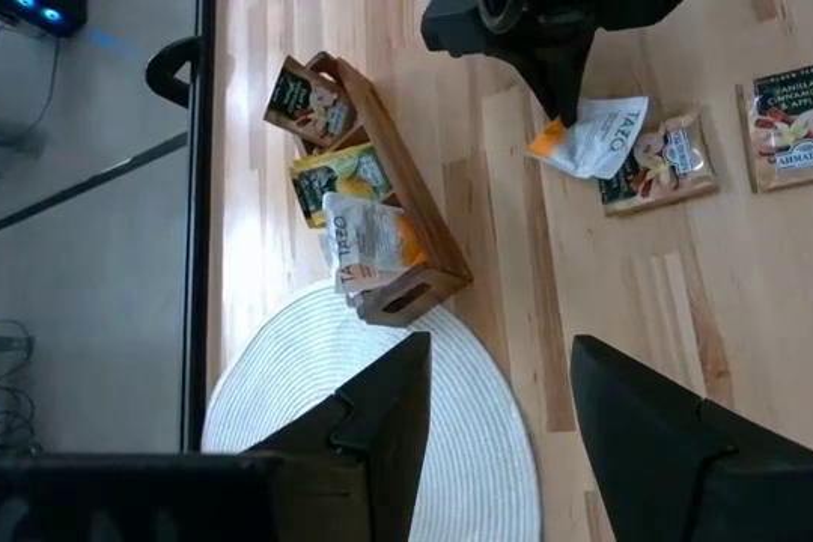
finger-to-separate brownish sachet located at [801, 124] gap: 30.2 cm
